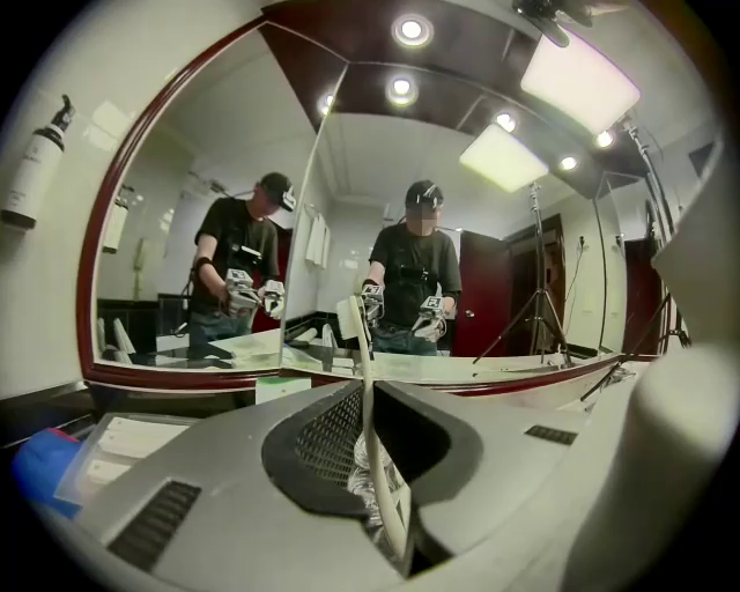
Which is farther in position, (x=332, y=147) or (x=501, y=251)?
(x=501, y=251)

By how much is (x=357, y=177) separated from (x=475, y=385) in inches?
68.36

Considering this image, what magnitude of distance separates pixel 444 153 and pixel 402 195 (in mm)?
686

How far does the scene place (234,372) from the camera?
0.25 metres

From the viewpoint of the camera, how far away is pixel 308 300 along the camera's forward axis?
1.44 metres

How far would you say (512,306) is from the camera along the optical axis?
1629 millimetres

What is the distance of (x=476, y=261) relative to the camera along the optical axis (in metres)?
1.64

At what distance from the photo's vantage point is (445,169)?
116.1cm

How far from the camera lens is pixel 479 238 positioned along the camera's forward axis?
5.436 ft

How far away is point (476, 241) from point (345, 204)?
1.50m

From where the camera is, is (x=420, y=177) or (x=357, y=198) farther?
(x=357, y=198)

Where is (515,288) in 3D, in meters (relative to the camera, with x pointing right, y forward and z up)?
(1.718, 1.636, 0.053)

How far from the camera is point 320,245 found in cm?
132.9

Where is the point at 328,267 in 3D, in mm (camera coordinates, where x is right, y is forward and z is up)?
(-373, 1767, 264)

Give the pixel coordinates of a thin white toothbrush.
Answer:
(361,347)

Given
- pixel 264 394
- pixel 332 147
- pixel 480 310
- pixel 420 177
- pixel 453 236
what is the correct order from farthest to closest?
pixel 453 236 > pixel 480 310 > pixel 420 177 > pixel 332 147 > pixel 264 394

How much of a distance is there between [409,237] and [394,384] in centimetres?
93.8

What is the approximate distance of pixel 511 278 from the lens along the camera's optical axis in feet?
5.40
